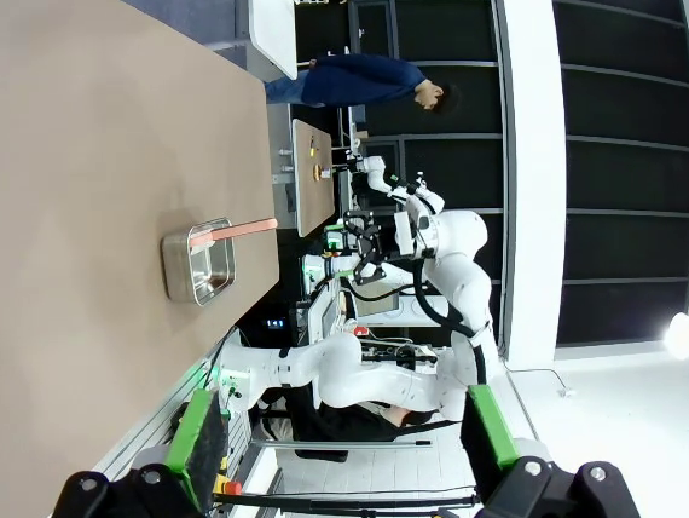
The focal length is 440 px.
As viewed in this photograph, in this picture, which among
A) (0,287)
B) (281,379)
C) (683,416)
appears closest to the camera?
(0,287)

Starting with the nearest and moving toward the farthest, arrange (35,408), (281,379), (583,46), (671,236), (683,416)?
(35,408), (281,379), (683,416), (583,46), (671,236)

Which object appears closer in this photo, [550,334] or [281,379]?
[281,379]

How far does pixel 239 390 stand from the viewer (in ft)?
3.808

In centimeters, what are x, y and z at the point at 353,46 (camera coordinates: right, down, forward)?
(9.8, -213.8, 407.8)

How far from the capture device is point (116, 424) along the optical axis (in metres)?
0.485

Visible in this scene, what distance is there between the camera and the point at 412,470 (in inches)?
110.31

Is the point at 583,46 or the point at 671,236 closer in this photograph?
the point at 583,46

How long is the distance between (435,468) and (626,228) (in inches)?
122.17

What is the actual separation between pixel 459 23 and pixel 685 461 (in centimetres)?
438.2

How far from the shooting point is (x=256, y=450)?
1.357 metres

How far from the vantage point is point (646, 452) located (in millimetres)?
2635

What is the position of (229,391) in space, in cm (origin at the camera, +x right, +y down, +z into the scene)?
(-31.6, 36.2, 113.8)

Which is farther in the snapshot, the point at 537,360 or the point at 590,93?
the point at 537,360

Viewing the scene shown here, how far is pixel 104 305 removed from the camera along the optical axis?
49.0 cm

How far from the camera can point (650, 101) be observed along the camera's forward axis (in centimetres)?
348.2

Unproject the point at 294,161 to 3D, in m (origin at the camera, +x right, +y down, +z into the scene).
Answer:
(-0.239, -0.467, 2.063)

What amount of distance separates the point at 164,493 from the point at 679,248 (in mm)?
5277

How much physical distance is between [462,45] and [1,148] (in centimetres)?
435.3

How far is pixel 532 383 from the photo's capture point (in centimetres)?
396.9

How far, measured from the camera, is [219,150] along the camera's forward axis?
884 millimetres

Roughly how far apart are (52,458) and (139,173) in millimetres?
400

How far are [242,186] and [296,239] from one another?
1.173 m
